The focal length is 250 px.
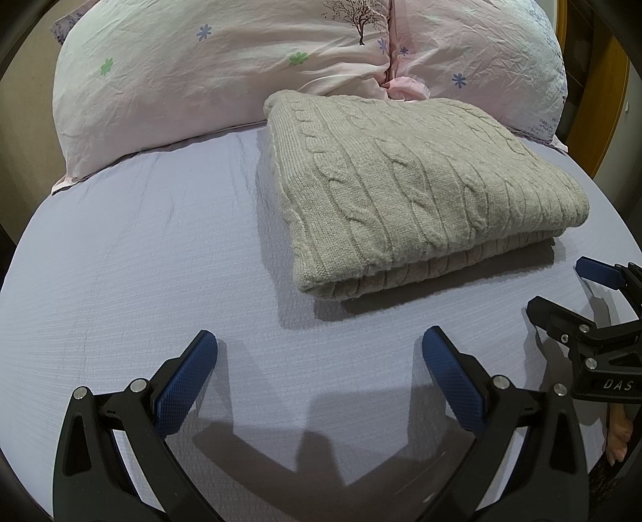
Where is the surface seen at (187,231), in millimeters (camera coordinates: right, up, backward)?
(-88, 22, -148)

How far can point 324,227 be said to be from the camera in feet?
0.310

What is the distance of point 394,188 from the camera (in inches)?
3.77

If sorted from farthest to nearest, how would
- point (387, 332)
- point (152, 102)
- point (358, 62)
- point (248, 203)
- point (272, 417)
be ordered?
point (358, 62), point (152, 102), point (248, 203), point (387, 332), point (272, 417)

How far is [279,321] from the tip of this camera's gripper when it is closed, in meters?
0.025

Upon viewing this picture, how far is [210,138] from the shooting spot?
233 mm

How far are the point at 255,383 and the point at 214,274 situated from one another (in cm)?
6.3

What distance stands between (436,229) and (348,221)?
0.039 meters

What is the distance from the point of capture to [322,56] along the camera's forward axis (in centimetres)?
20.9

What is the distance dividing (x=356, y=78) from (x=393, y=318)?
0.274 meters

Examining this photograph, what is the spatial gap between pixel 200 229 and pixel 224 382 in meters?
0.098

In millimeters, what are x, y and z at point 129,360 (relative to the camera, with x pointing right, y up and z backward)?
(-100, -51, -95)

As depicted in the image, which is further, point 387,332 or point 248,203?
point 248,203

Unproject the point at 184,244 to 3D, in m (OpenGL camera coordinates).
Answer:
(-0.086, 0.012, -0.141)

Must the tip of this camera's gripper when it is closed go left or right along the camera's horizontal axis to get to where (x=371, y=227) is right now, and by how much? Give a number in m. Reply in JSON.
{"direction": "right", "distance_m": 0.020}

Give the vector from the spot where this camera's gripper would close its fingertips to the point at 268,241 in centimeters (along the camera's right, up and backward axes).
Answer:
(-2.9, 4.8, -1.1)

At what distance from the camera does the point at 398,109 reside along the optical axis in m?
0.172

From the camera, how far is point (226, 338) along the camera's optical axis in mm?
109

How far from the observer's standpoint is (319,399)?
95 mm

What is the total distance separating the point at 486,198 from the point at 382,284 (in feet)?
0.228

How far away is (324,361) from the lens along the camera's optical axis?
0.105 meters

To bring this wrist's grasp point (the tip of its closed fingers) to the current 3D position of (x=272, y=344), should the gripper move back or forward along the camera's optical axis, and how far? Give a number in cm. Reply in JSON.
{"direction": "back", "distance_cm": 2.2}

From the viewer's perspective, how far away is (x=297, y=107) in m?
0.145

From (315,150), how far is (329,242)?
0.151ft

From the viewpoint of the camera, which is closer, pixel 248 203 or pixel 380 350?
pixel 380 350

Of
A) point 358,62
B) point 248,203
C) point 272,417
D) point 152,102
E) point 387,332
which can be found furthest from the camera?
point 358,62

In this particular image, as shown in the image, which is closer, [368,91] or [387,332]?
[387,332]
